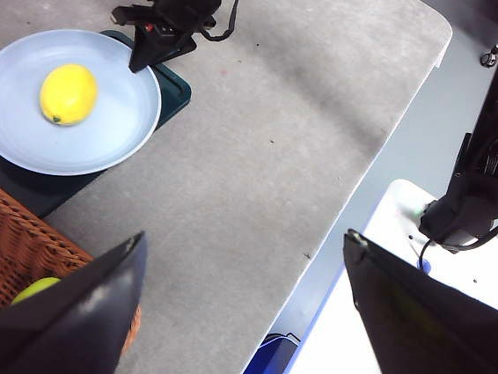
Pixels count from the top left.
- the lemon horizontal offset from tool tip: left: 7.9 in
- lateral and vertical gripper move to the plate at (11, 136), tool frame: left: 10.4 in / down: 2.3 in
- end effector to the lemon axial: 13.6 in
